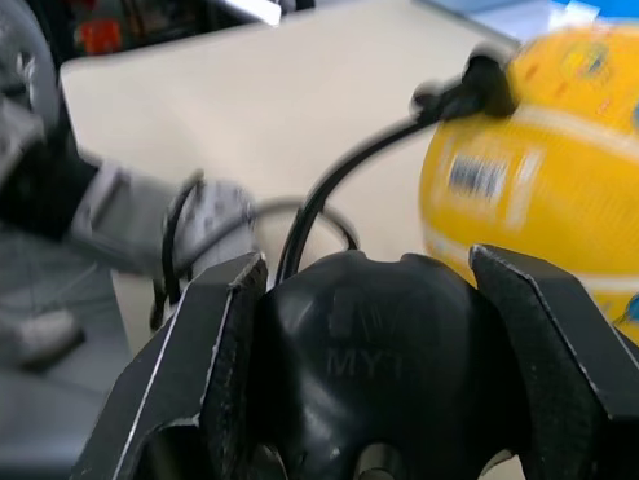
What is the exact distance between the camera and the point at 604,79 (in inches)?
8.13

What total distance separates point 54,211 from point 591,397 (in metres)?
0.291

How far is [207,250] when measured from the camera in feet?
0.883

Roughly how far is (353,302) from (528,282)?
2.6cm

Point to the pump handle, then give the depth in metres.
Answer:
(383, 368), 0.072 metres

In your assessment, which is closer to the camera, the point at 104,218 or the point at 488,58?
the point at 488,58

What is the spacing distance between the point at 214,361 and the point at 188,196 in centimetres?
24.4

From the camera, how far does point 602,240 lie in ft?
0.662

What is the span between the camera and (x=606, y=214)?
0.199 metres

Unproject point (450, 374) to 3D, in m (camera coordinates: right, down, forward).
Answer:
(0.019, 0.019, 0.072)

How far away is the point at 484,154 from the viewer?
0.728 ft

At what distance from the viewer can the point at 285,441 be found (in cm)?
7.3

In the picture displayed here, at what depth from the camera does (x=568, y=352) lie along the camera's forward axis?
63 mm

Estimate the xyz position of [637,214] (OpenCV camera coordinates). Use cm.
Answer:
(12.4, -1.0, 19.6)

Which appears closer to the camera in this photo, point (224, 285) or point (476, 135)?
point (224, 285)

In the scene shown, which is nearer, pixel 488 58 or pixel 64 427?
pixel 488 58

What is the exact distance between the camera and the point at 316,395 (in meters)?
0.072

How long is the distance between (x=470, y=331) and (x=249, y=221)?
215 millimetres
